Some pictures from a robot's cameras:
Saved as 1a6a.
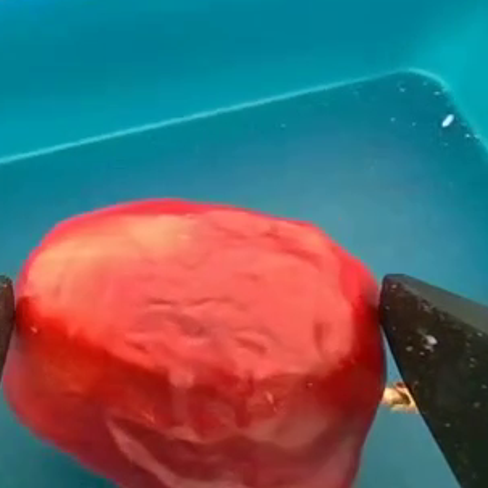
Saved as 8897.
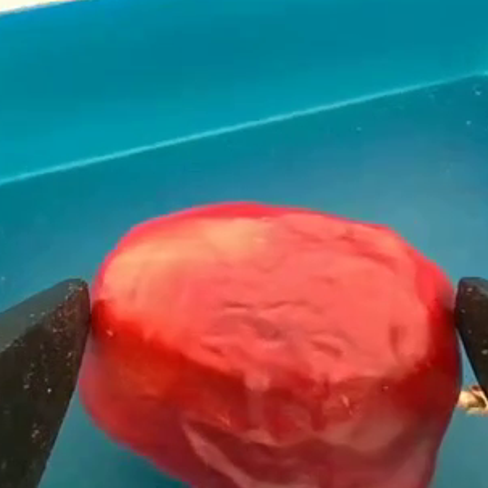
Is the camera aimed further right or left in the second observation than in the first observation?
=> left
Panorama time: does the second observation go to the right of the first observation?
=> no
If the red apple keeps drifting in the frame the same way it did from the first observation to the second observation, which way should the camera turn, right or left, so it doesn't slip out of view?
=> right
